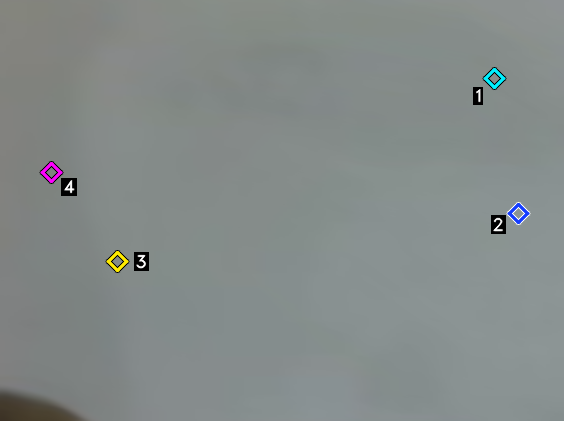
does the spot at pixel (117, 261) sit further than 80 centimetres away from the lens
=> no
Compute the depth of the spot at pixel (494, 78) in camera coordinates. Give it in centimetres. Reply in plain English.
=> The depth is 45 centimetres.
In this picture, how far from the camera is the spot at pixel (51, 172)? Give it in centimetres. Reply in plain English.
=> Maybe 46 centimetres.
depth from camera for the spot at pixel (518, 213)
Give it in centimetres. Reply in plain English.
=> 43 centimetres or so.
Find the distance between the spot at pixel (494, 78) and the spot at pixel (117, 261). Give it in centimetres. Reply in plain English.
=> Estimated: 16 centimetres.
